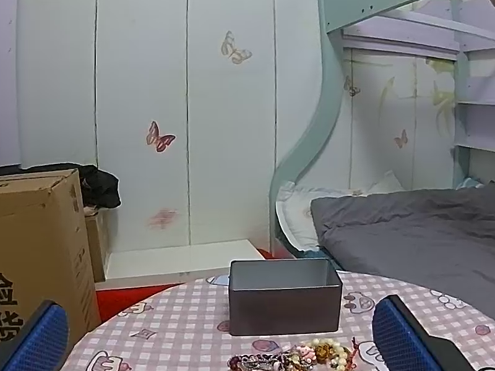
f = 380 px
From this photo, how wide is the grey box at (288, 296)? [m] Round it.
0.14 m

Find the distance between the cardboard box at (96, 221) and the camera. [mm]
1329 mm

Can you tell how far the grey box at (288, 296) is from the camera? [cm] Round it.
45 cm

